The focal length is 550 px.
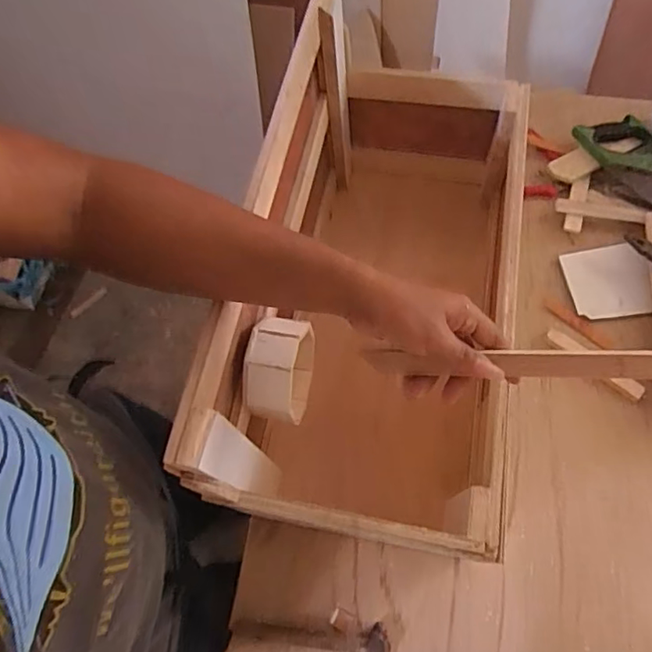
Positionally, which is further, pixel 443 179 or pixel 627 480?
pixel 443 179

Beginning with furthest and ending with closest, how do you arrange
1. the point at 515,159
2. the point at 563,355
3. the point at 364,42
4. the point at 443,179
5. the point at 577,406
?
the point at 364,42, the point at 443,179, the point at 577,406, the point at 515,159, the point at 563,355

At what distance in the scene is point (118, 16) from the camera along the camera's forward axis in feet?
4.532

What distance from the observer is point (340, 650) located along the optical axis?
680 mm

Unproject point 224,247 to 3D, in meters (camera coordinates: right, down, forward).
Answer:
(-0.080, -0.064, 0.441)

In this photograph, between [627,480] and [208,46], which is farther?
[208,46]

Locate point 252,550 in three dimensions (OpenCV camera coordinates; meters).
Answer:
(-0.093, 0.290, 0.737)

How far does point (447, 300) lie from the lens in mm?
460

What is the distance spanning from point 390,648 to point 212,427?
40.7 centimetres

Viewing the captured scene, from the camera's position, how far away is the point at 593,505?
0.726 metres

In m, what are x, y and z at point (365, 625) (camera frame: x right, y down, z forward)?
(0.051, 0.369, 0.696)

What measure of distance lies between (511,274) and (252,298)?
31.3 cm

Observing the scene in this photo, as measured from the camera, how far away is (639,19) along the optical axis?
1.240 meters

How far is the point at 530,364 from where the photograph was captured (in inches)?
18.23

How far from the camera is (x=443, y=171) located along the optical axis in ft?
2.896

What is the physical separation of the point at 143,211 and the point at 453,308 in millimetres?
259

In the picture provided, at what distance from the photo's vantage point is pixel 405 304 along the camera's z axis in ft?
1.471

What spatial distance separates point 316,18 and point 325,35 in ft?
0.069

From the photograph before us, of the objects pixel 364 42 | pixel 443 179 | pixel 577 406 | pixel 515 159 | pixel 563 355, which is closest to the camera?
pixel 563 355

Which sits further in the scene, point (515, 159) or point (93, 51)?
point (93, 51)

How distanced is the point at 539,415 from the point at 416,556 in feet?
0.833

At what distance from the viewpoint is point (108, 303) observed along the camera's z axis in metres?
1.646

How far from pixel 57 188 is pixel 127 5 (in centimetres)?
123.9
